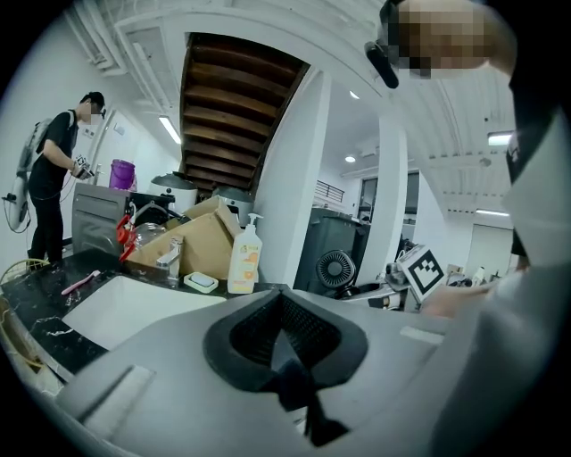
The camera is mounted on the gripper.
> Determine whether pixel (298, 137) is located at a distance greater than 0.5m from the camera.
yes
